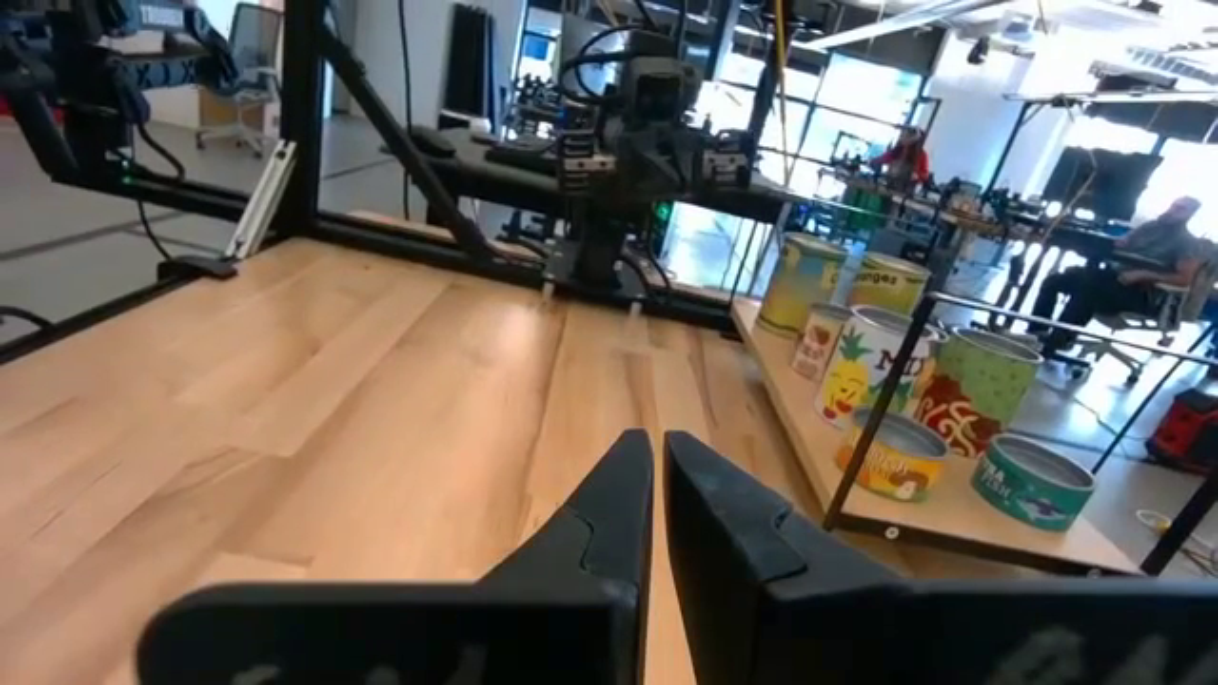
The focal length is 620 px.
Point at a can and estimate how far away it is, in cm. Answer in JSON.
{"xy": [802, 286], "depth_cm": 62.2}
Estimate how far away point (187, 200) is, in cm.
71.9
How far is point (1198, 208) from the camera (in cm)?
301.9
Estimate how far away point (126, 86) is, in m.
0.687
